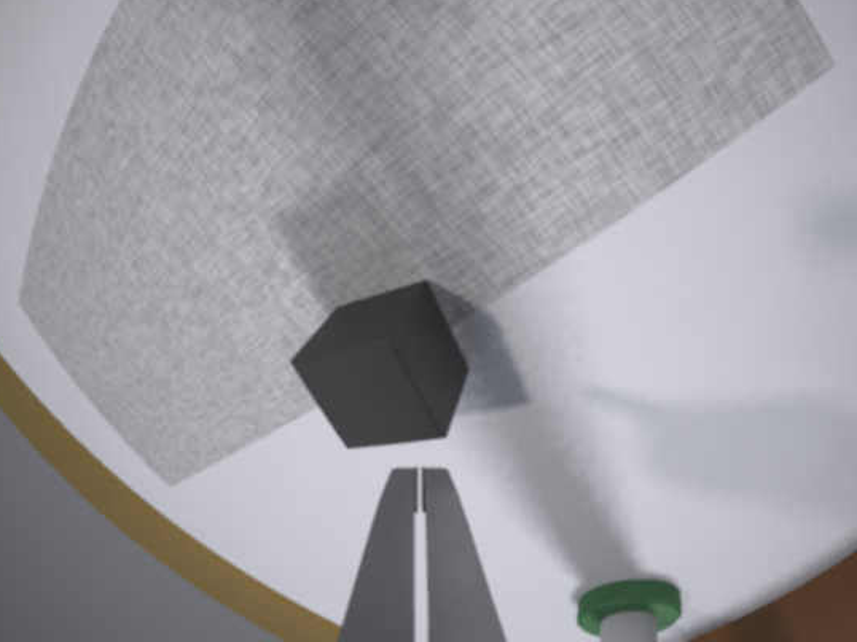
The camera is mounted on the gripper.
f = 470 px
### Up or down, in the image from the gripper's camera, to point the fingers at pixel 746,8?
up

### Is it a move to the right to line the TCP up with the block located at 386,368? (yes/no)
no

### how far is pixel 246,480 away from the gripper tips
28.7 centimeters

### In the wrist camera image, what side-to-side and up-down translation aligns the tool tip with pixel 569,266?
right by 6.6 centimeters; up by 3.8 centimeters

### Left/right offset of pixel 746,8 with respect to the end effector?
right by 12.7 centimeters

